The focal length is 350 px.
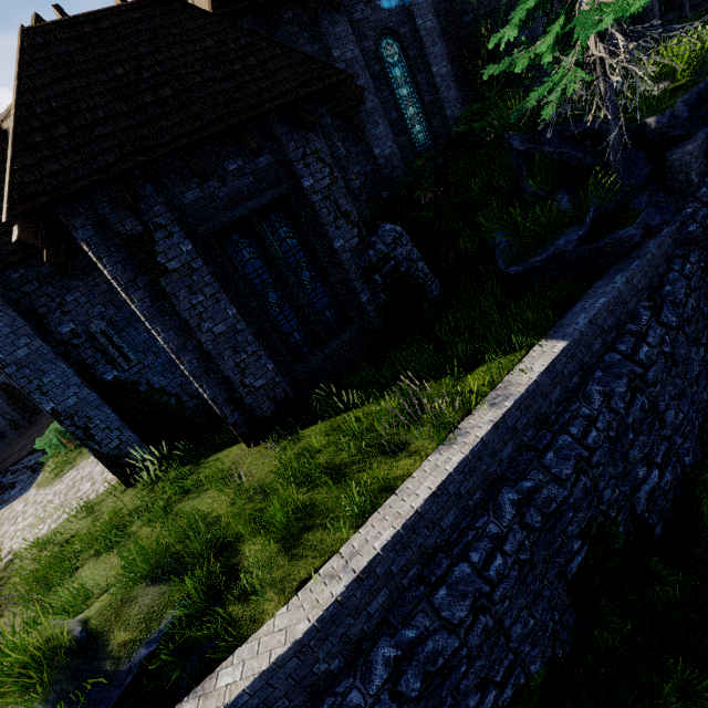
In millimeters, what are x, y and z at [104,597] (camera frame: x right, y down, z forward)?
(-3936, 3849, 5586)

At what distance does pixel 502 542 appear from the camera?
5.32 meters

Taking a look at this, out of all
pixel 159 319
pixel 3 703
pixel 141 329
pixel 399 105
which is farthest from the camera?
pixel 399 105

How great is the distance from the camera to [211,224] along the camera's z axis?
7176 mm

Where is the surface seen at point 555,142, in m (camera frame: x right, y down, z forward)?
(4.80, -5.04, 8.42)

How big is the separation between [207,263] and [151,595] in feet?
19.3

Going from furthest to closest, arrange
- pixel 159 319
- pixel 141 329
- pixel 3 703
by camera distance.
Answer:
pixel 141 329
pixel 159 319
pixel 3 703

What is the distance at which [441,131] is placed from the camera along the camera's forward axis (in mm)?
13750

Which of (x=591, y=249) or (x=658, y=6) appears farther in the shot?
(x=658, y=6)

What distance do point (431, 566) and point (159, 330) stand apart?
6.45 metres

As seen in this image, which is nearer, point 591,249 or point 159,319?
point 159,319

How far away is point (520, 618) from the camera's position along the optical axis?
5.30m

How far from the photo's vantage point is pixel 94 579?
6.55 metres

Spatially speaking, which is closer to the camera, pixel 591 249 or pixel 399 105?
pixel 591 249

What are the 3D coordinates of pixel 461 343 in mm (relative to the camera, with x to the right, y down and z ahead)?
(2321, -226, 7617)

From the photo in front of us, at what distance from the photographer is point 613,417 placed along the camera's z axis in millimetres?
6461

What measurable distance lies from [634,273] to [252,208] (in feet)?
26.5

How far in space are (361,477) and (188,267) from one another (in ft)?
17.0

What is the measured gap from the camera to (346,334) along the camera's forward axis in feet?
29.9

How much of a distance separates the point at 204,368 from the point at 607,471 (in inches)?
314

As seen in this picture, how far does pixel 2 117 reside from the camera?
28.0ft

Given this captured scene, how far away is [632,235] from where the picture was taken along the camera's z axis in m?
7.41

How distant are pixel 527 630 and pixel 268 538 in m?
4.22
